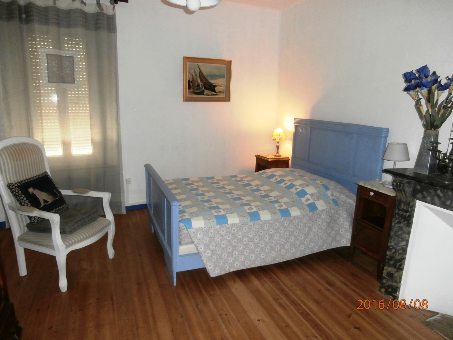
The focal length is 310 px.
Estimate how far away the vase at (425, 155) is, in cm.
232.1
